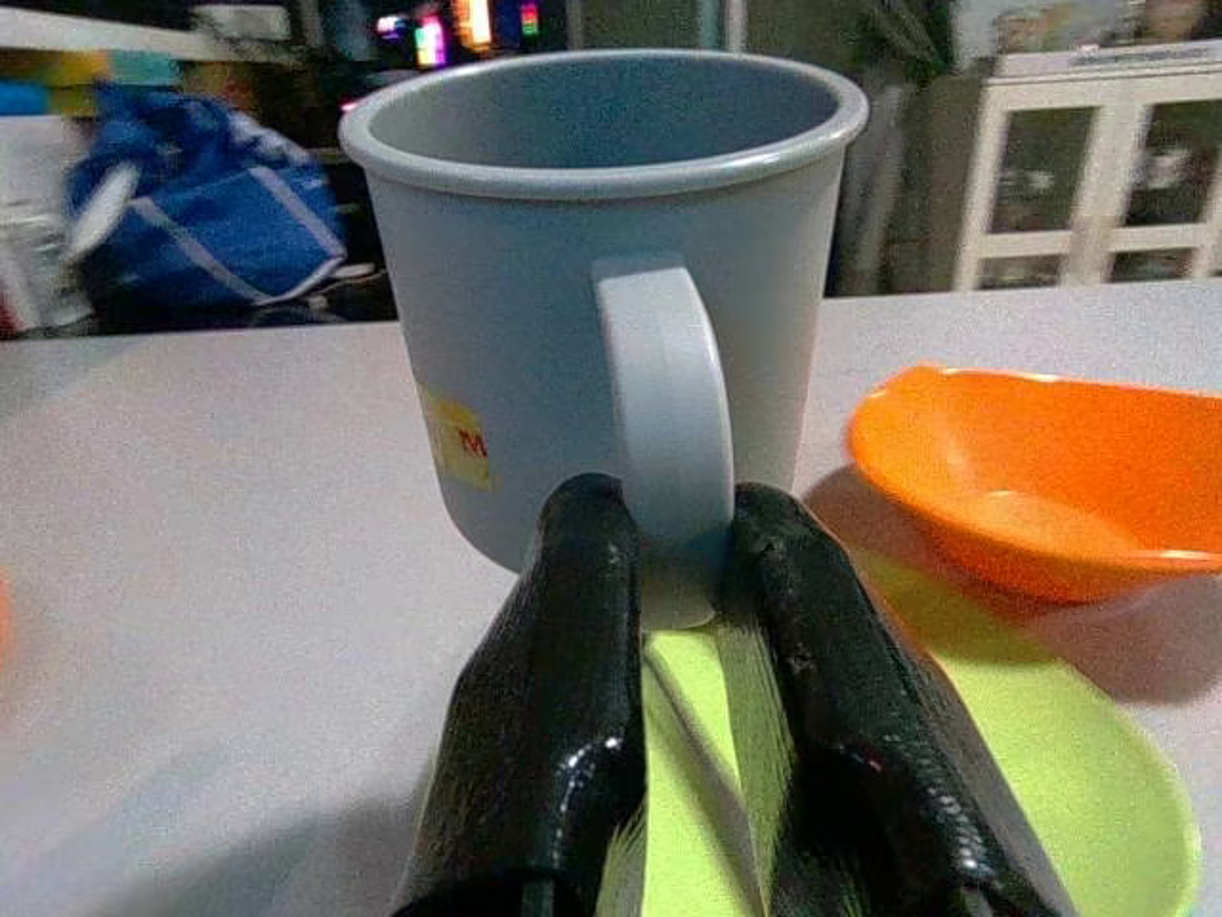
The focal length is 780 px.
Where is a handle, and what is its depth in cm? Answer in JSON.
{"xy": [669, 386], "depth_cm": 8.6}
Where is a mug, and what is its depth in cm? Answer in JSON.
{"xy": [604, 220], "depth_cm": 9.8}
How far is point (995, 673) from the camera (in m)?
0.28
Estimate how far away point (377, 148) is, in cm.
11.3
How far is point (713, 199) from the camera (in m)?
0.10
